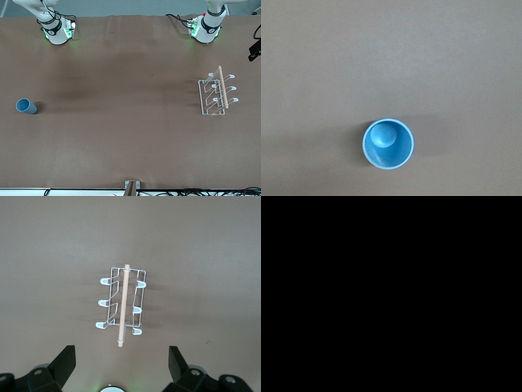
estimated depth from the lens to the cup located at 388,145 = 59 cm
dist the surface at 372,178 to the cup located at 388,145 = 7 cm
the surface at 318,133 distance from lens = 58 cm
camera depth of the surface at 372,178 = 60 cm
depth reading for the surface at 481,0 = 60 cm
